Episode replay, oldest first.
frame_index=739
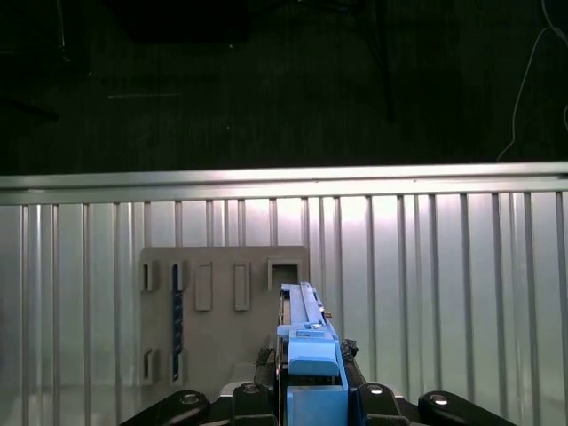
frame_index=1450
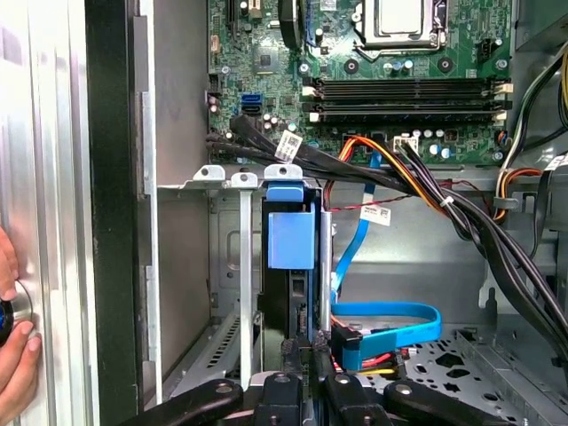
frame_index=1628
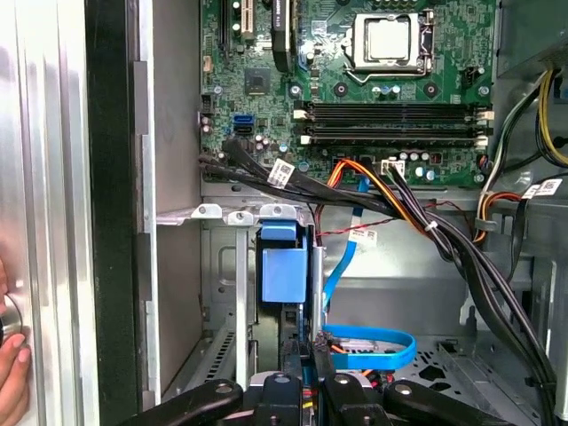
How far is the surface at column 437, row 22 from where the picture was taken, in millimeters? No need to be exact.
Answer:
roughly 287 mm
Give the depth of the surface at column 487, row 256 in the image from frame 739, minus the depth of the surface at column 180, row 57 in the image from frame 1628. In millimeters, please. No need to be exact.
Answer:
175 mm
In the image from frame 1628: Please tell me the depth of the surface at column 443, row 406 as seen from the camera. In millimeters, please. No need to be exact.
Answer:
roughly 96 mm
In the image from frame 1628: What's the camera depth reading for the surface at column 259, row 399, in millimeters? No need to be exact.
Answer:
roughly 104 mm
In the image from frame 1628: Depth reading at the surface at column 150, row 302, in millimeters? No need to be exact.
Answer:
roughly 163 mm
